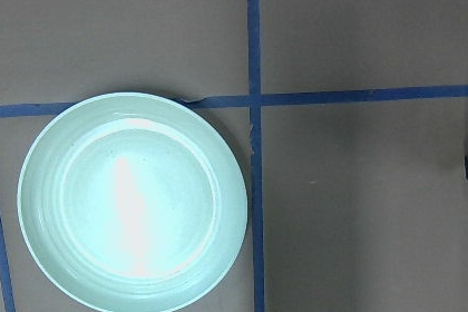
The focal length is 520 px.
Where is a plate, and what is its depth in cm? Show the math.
Position in the image: (132, 195)
Endpoints: (18, 204), (246, 204)
Span in the image = 246 - 18 = 228 px
Actual span ~ 19.7 cm
Depth = focal length * actual span / span in the image = 520 * 19.7 / 228 = 44.9 cm
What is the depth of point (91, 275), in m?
0.48
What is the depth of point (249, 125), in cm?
45.3
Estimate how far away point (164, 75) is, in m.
0.44
